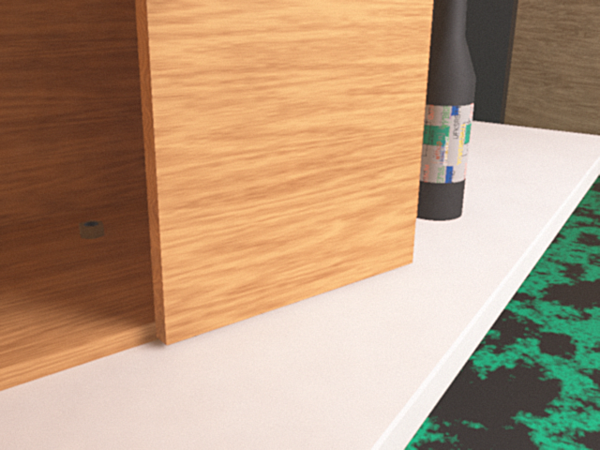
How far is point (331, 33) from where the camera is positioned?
0.455m

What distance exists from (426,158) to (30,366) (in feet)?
1.361

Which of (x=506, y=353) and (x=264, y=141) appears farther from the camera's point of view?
(x=506, y=353)

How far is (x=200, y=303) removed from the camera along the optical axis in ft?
1.474

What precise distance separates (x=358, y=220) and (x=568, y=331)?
4.733ft

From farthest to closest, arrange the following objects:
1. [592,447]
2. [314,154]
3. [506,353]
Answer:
[506,353] → [592,447] → [314,154]

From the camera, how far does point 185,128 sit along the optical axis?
16.00 inches

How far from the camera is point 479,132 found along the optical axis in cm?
109.1

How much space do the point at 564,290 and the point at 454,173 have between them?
1502 mm

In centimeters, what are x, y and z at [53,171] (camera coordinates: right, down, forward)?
(-22.4, -4.9, 62.4)

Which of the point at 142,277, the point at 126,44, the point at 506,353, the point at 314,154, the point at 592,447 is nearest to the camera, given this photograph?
the point at 314,154

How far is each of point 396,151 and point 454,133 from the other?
0.504 feet

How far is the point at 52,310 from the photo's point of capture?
462 millimetres

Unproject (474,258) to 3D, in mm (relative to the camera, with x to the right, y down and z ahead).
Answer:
(152, 29, 596)

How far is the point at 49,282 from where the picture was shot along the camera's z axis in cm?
50.4

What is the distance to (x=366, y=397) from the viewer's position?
0.395 metres

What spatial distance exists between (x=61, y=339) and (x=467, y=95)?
0.427m

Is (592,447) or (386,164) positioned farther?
(592,447)

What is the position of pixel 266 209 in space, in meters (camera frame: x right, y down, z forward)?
(-0.022, -0.010, 0.462)

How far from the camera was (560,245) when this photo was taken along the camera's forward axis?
2360 millimetres

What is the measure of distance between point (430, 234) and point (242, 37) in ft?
1.017

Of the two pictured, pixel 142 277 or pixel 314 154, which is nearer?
pixel 314 154

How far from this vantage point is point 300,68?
447 millimetres
